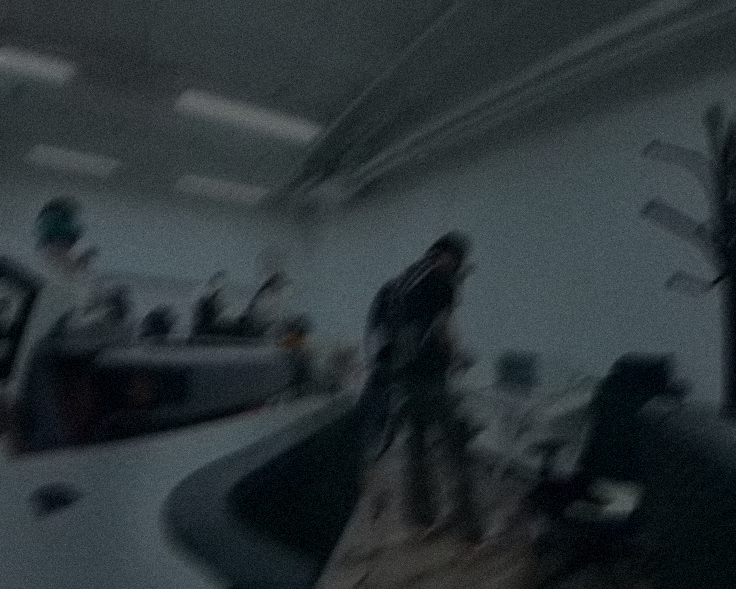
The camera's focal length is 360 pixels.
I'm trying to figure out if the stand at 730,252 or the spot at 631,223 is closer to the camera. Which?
the stand at 730,252
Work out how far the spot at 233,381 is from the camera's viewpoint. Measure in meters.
about 0.20 m
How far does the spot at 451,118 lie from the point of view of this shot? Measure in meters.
about 2.44 m
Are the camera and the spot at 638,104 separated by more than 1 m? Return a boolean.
true
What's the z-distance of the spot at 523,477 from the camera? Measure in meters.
about 2.44 m
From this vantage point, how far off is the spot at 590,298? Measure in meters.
about 1.96 m
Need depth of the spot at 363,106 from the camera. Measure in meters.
about 3.81 m
